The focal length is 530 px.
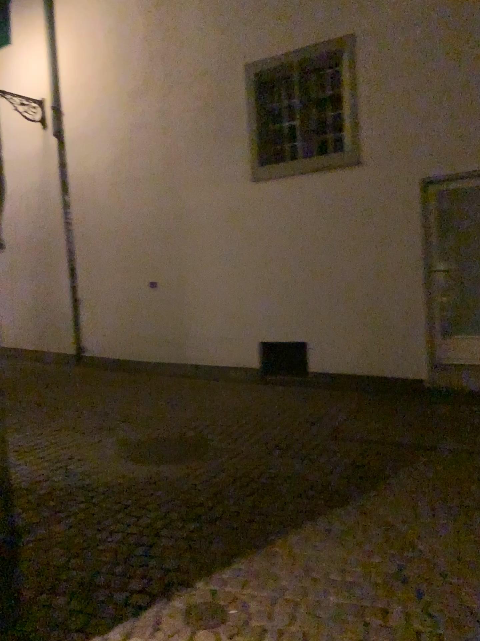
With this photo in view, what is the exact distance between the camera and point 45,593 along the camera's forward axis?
8.02ft

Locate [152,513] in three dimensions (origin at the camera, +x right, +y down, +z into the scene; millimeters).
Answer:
(-524, 1209, 3225)

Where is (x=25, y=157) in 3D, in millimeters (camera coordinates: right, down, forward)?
(-1097, -798, 2730)

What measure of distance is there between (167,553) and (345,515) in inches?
42.1

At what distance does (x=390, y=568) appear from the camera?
259cm

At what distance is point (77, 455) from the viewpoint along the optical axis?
4.18 meters

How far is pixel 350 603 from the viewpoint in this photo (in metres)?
2.33

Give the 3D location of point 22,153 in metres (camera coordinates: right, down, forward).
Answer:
(-1.10, -0.82, 2.71)

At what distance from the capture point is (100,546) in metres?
2.85

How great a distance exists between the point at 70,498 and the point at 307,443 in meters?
1.93

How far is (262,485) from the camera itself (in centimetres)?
361

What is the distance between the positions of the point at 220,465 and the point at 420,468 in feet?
4.74

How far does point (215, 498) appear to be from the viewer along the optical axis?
3430 millimetres

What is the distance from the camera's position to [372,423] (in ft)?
15.4

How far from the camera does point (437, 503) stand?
3256 mm

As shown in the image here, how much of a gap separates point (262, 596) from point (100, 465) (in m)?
1.97
